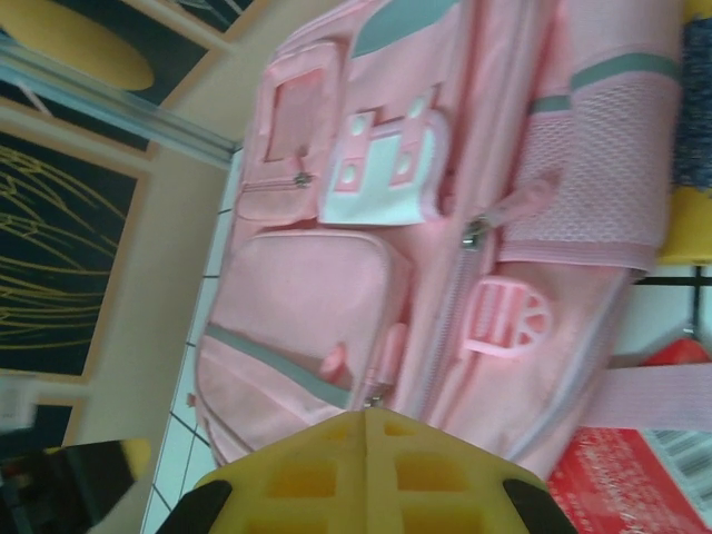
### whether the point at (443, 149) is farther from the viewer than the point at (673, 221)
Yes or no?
Yes.

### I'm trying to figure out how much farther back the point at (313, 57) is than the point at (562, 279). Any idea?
Approx. 18.2 centimetres.

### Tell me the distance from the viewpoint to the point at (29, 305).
Approx. 59.5 centimetres.

